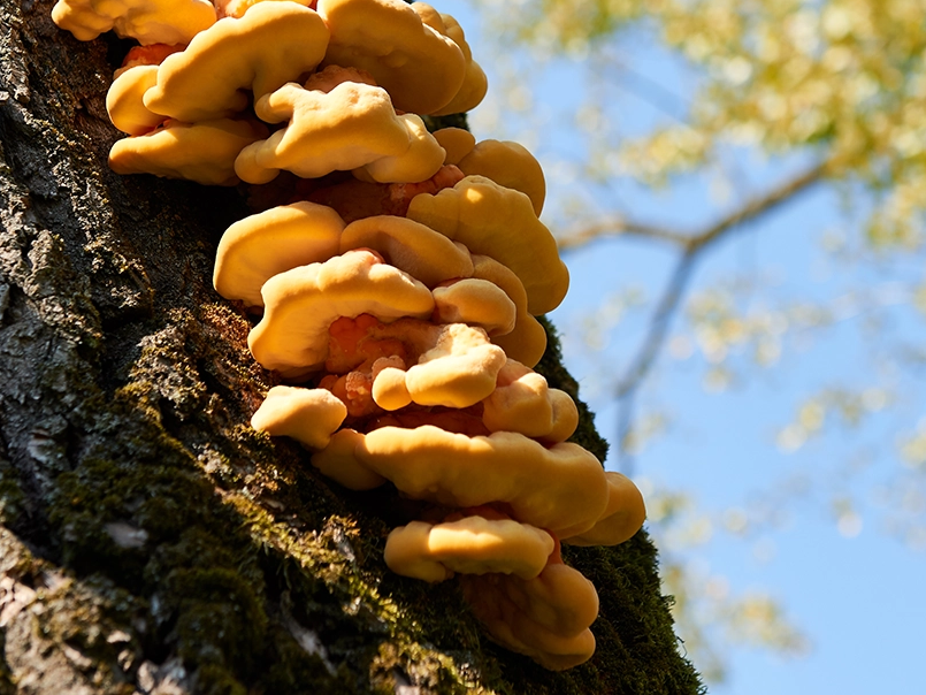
Operator: length the mushroom cap @ 490,474 please
A) 12cm
B) 6cm
C) 2cm
D) 3cm
Robot: A
Operator: how far away is the shelf mushroom cluster @ 335,197 from the camera in this shot
A) 186cm
B) 98cm
C) 356cm
D) 51cm
Robot: B
Operator: Looking at this photo, what's the depth of the mushroom cap @ 490,474?
A) 86cm
B) 175cm
C) 123cm
Robot: A
